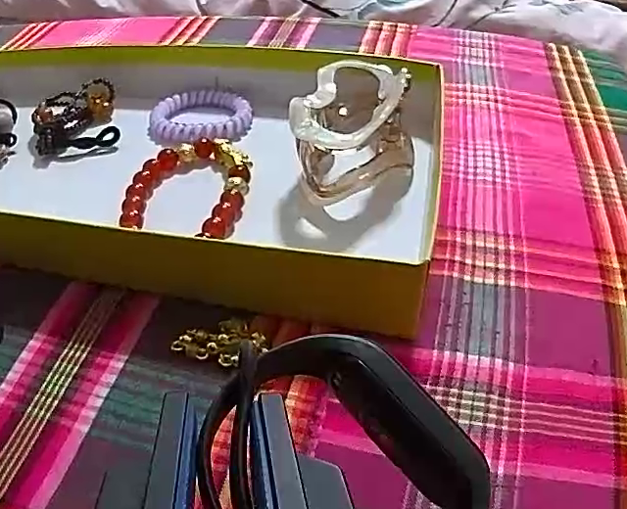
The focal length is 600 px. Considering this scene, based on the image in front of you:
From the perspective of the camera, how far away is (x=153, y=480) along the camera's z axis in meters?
0.089

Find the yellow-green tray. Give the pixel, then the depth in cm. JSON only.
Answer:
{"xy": [221, 270], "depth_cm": 19.7}

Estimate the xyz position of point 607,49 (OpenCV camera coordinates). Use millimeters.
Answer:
(335, -224, 588)

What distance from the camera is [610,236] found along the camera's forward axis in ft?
0.797

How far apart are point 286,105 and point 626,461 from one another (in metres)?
0.236

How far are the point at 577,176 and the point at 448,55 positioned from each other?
0.465 ft

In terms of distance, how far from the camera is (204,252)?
191 mm

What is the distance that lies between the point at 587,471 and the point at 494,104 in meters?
0.221

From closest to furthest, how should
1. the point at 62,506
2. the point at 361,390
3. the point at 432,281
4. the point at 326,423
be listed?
the point at 361,390
the point at 62,506
the point at 326,423
the point at 432,281

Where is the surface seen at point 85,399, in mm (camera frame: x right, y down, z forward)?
(-73, 47, 181)

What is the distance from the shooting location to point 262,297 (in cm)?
20.2

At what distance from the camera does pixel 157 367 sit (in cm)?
19.2

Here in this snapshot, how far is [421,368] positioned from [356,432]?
3.3cm

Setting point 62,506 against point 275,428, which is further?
point 62,506

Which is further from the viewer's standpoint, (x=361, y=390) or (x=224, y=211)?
(x=224, y=211)

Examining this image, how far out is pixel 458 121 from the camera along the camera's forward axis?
31.1cm

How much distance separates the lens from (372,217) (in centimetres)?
24.6

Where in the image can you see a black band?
(407, 396)

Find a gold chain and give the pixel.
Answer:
[216, 338]

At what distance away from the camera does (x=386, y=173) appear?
268 mm
